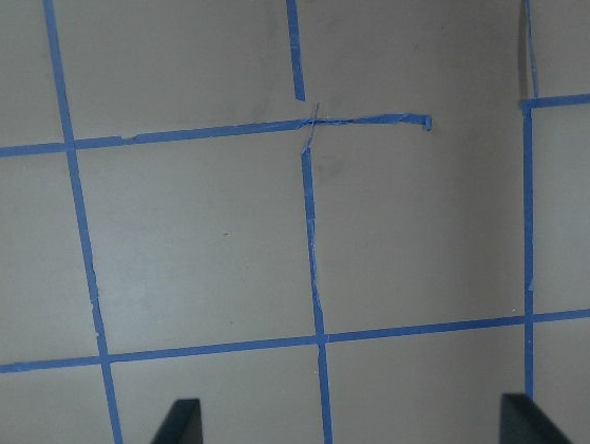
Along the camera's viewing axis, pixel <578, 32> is 0.498 m out.
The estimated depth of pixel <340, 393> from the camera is 0.562 m.
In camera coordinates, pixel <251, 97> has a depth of 0.511 m.
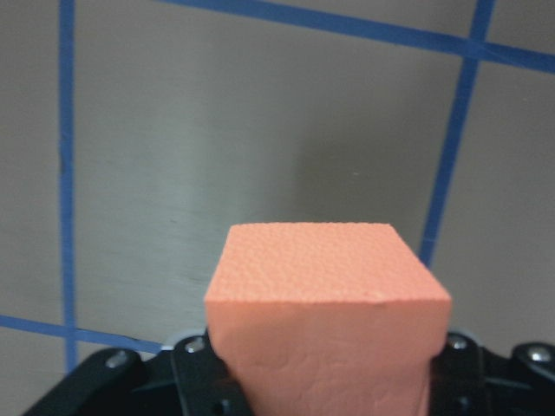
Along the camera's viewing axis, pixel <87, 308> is 0.294 m out.
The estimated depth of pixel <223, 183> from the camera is 0.262 m.
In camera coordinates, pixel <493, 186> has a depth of 0.250 m.
